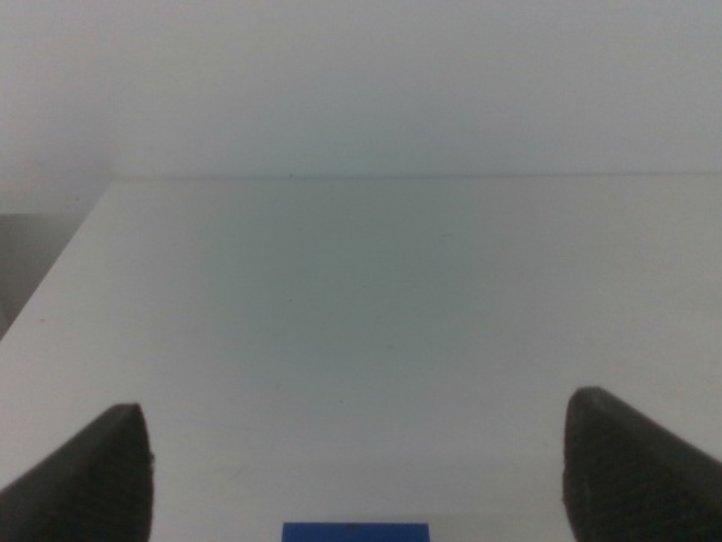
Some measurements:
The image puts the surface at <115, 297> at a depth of 0.464 metres.
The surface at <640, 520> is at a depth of 0.094 metres.
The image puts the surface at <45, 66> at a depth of 0.582 metres.
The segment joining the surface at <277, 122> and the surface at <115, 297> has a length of 0.232 metres.
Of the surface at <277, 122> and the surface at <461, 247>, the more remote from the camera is the surface at <277, 122>.
